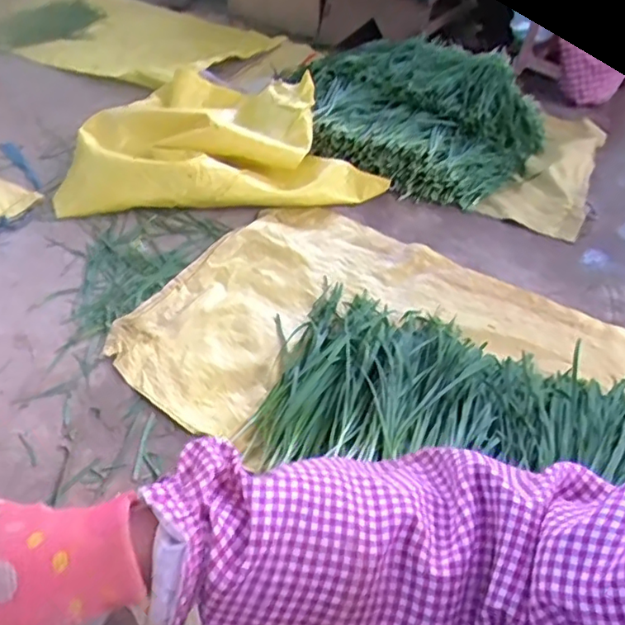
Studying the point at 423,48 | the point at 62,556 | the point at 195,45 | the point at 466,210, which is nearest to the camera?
the point at 62,556

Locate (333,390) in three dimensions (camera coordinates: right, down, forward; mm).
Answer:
(31, 111, 874)

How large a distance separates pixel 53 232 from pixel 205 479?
1005mm

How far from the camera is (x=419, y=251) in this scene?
1168 millimetres

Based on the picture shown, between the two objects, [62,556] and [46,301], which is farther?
[46,301]

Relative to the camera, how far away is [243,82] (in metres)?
1.617

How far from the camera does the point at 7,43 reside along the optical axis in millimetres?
1620

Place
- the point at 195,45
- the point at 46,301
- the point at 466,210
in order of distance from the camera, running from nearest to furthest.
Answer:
the point at 46,301
the point at 466,210
the point at 195,45

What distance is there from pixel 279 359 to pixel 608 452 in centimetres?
48.1

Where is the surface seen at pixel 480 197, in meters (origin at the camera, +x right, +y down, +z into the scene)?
(0.365, -0.249, 1.332)

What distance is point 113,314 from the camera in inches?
40.34

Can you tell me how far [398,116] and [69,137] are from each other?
2.386ft

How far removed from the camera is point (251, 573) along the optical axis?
273 millimetres

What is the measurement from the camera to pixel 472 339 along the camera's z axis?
1055 mm

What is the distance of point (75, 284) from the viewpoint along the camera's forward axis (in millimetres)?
1062

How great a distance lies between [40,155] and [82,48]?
54.2 centimetres

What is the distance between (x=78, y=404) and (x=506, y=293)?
2.514 ft

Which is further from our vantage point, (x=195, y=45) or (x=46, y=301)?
(x=195, y=45)

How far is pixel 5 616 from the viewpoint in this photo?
238mm

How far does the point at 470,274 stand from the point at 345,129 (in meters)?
0.429

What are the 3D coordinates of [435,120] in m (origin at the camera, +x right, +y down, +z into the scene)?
(0.263, -0.412, 1.314)

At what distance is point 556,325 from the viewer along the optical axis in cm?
107.9

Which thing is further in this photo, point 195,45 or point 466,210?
point 195,45
